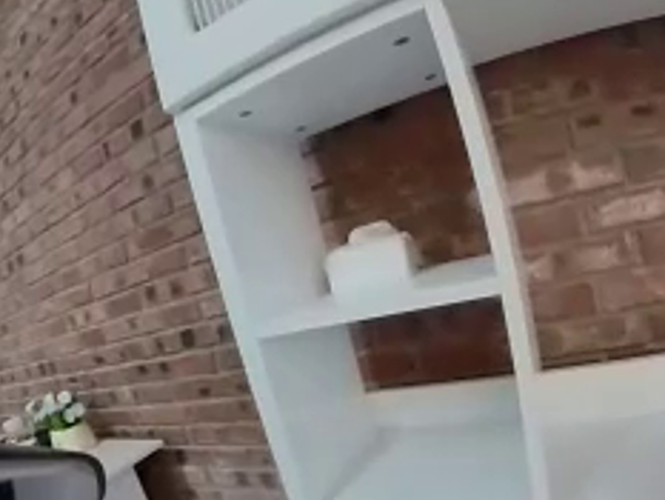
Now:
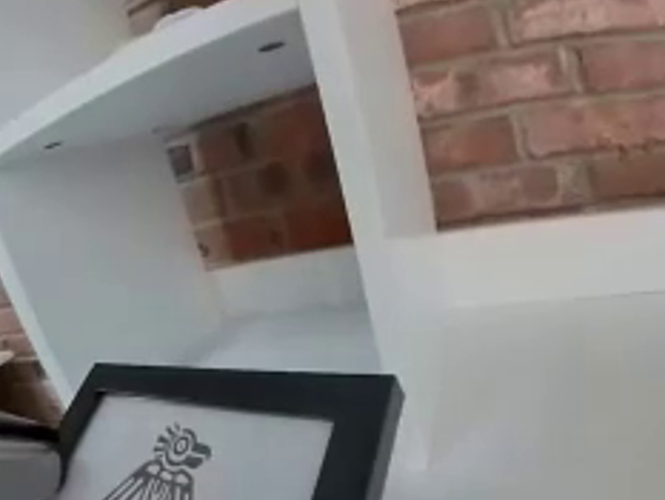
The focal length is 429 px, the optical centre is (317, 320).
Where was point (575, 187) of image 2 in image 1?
[638, 330]
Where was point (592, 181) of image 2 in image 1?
[651, 326]
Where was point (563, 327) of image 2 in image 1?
[631, 439]
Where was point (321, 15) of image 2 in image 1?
[512, 301]
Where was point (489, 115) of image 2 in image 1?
[575, 282]
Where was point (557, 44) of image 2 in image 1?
[624, 230]
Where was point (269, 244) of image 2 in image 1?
[406, 373]
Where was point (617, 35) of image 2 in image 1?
out of view
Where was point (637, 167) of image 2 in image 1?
out of view
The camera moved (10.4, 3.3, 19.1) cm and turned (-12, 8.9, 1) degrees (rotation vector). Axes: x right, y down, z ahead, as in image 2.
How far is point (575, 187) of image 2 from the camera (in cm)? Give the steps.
Same point in image 1: (638, 330)
Lens distortion: too large to triangulate
Depth: about 42.0 cm
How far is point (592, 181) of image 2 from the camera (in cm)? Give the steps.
Same point in image 1: (651, 326)
Lens distortion: too large to triangulate
Depth: about 41.2 cm
